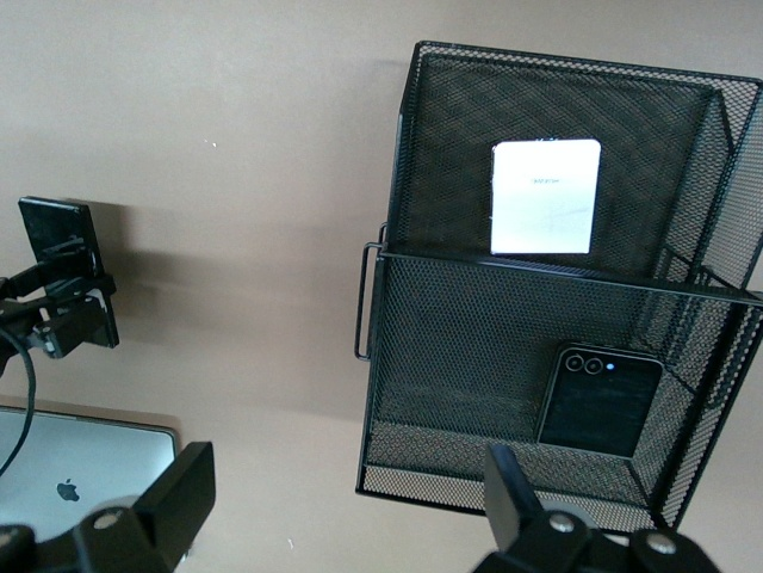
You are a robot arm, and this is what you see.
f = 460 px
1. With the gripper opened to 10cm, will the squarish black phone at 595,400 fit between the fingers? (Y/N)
Y
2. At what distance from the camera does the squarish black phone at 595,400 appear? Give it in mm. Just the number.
333
